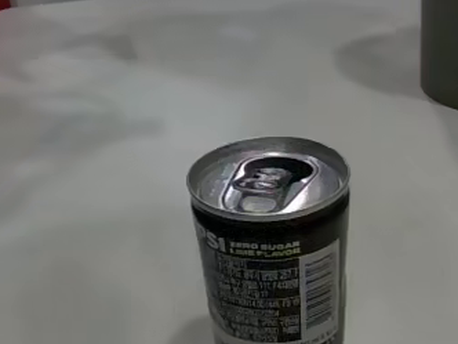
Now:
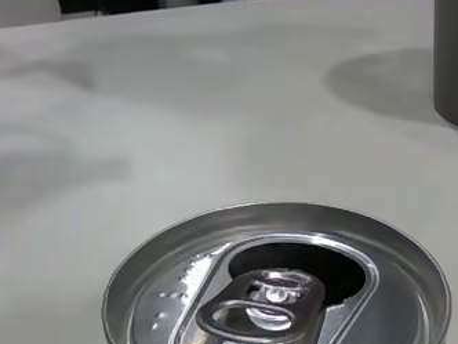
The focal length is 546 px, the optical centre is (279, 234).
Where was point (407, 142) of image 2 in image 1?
[390, 113]
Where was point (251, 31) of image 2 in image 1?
[277, 9]
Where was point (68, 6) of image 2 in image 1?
out of view
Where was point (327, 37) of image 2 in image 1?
[343, 18]
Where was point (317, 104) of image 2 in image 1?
[323, 79]
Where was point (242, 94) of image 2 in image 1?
[260, 69]
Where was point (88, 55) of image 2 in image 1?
[133, 31]
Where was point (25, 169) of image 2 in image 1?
[83, 126]
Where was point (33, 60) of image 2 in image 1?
[86, 34]
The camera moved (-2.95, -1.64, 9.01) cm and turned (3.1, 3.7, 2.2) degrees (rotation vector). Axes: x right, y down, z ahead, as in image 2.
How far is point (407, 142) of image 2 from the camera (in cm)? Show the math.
In image 1: (390, 113)
Lens distortion: small
Corrected for the turn = (390, 113) rotated by (-3.1, -3.7, -2.2) degrees = (349, 141)
Parallax in x = 349 - 407 = -58 px
Pixels from centre = 349 - 279 = 70 px
Depth = (focal length × move right - pixels from centre × move ahead) / parallax = (546 × (-2.95) - 70 × 9.01) / (-58) = (-1610.7 - 630.7) / (-58) = -2241.4 / (-58) = 38.6 cm
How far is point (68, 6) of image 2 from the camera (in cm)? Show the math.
In image 1: out of view, so can't triangulate
Depth ≈ 211.7 cm
